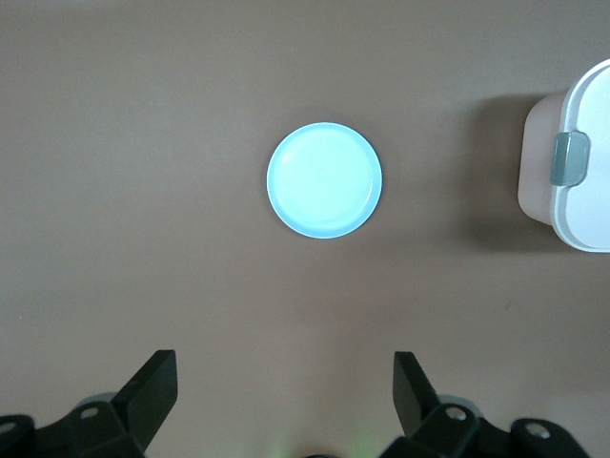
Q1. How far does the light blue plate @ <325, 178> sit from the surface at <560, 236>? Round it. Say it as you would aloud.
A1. Thirty-four centimetres

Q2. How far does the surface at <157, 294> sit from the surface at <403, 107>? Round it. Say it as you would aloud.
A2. Fifty-three centimetres

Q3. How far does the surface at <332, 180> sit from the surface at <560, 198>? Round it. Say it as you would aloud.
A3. Thirty-two centimetres

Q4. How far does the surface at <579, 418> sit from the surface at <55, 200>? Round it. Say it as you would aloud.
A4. One hundred three centimetres

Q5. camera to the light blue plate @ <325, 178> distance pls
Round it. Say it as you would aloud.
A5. Sixty-one centimetres

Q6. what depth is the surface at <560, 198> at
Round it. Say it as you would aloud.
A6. Forty-six centimetres

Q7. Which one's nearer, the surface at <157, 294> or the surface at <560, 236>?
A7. The surface at <560, 236>

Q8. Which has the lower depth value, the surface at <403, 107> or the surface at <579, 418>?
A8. The surface at <403, 107>

